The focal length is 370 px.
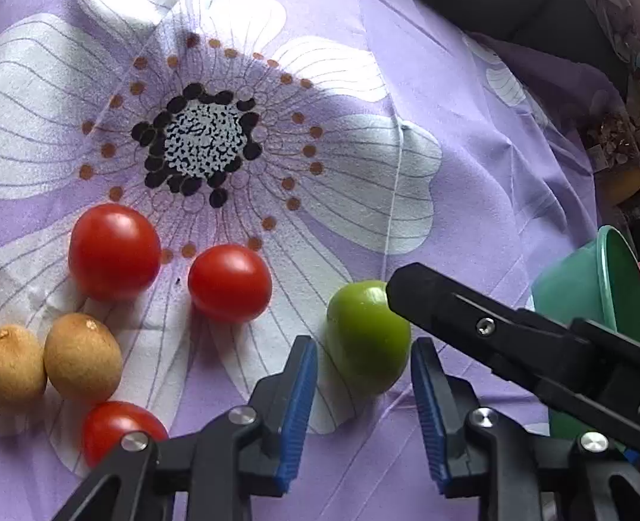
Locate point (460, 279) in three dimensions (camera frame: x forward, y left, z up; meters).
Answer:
(0.181, -0.073, -0.010)

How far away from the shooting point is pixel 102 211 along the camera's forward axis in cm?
9.8

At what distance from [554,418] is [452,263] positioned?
0.363 feet

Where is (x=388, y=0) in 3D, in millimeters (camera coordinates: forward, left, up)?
(298, -60, 264)

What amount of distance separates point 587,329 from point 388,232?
0.393 ft

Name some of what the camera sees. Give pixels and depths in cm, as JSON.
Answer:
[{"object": "green bowl", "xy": [605, 284], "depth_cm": 15.2}, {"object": "green round fruit", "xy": [367, 337], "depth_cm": 12.9}, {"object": "purple flowered cloth", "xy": [397, 46], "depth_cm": 26.9}]

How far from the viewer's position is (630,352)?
4.6cm

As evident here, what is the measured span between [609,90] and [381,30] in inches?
19.12

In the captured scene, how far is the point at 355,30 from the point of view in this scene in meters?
0.22

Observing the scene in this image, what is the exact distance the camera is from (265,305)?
0.12 metres

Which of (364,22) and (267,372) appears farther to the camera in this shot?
(364,22)

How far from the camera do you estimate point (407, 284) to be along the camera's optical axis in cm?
11.2

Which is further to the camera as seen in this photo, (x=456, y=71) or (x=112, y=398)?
(x=456, y=71)

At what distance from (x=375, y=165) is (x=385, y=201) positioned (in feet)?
0.06

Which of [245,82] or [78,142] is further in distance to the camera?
[245,82]

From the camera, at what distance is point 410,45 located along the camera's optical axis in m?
0.28

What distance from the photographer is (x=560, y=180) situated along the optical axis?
32.1 centimetres

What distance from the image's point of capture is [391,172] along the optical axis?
16.9cm
